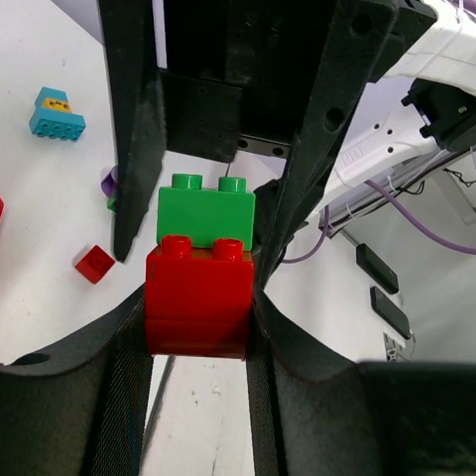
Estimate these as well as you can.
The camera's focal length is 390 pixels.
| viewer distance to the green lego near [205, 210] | 12 centimetres |
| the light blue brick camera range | 50 centimetres |
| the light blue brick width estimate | 3 centimetres |
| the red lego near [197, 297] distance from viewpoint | 11 centimetres |
